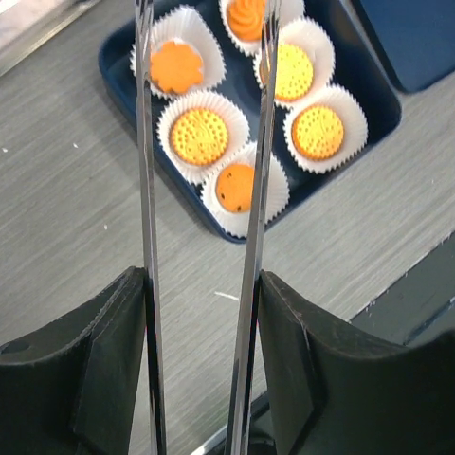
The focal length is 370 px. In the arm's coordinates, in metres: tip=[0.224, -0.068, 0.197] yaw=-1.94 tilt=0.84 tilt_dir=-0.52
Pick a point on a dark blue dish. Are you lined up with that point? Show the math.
Dark blue dish: pixel (358, 73)
Going straight down, the gripper lands at: (169, 240)
Error right in the picture ~ 0.158 m
Error up in the picture ~ 0.143 m
Picture right, in the arm's axes = (cos(yaw), sin(yaw)) = (cos(-1.94), sin(-1.94)) = (-0.361, -0.933)
Picture up, in the arm's axes = (-sin(yaw), cos(yaw)) = (0.933, -0.361)
Move = error right * picture right + error up * picture up = 0.158 * (-0.361, -0.933) + 0.143 * (0.933, -0.361) = (0.076, -0.199) m
Goal = tip + move = (0.224, -0.068) + (0.076, -0.199) = (0.300, -0.267) m
Length of the move = sqrt(0.076**2 + (-0.199)**2) = 0.213 m
Lined up (within 0.02 m)? 0.213 >= 0.02, so no
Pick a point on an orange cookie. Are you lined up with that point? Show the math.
Orange cookie: pixel (175, 71)
Going straight down, the gripper lands at: (169, 240)
Error right in the picture ~ 0.004 m
Error up in the picture ~ 0.141 m
Picture right, in the arm's axes = (cos(yaw), sin(yaw)) = (cos(-1.94), sin(-1.94)) = (-0.361, -0.933)
Picture up, in the arm's axes = (-sin(yaw), cos(yaw)) = (0.933, -0.361)
Move = error right * picture right + error up * picture up = 0.004 * (-0.361, -0.933) + 0.141 * (0.933, -0.361) = (0.130, -0.055) m
Goal = tip + move = (0.224, -0.068) + (0.130, -0.055) = (0.354, -0.123) m
Length of the move = sqrt(0.130**2 + (-0.055)**2) = 0.141 m
Lined up (within 0.02 m)? 0.141 >= 0.02, so no
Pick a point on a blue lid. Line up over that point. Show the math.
Blue lid: pixel (424, 38)
Going straight down, the gripper lands at: (169, 240)
Error right in the picture ~ 0.249 m
Error up in the picture ~ 0.195 m
Picture right, in the arm's axes = (cos(yaw), sin(yaw)) = (cos(-1.94), sin(-1.94)) = (-0.361, -0.933)
Picture up, in the arm's axes = (-sin(yaw), cos(yaw)) = (0.933, -0.361)
Move = error right * picture right + error up * picture up = 0.249 * (-0.361, -0.933) + 0.195 * (0.933, -0.361) = (0.092, -0.303) m
Goal = tip + move = (0.224, -0.068) + (0.092, -0.303) = (0.316, -0.371) m
Length of the move = sqrt(0.092**2 + (-0.303)**2) = 0.317 m
Lined up before the move (within 0.02 m)? 0.317 >= 0.02, so no
